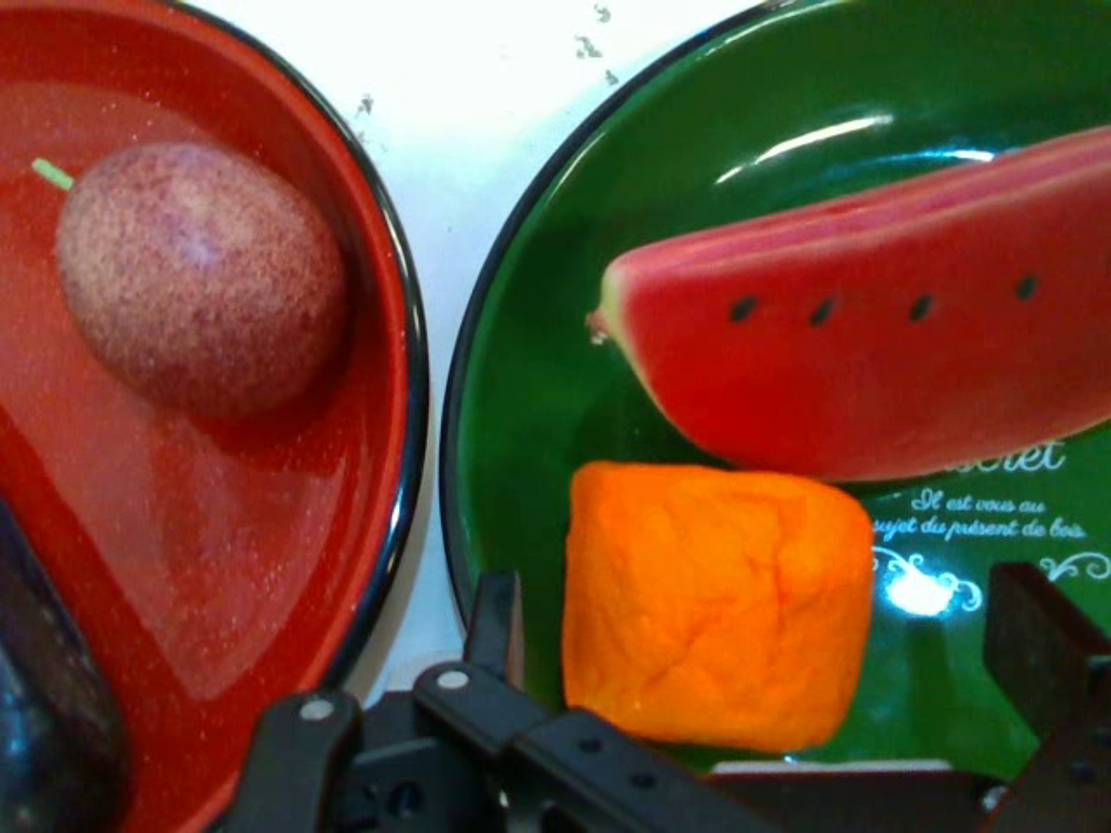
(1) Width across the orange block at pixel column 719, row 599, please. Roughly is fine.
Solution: 6 cm
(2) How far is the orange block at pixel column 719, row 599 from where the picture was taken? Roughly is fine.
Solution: 18 cm
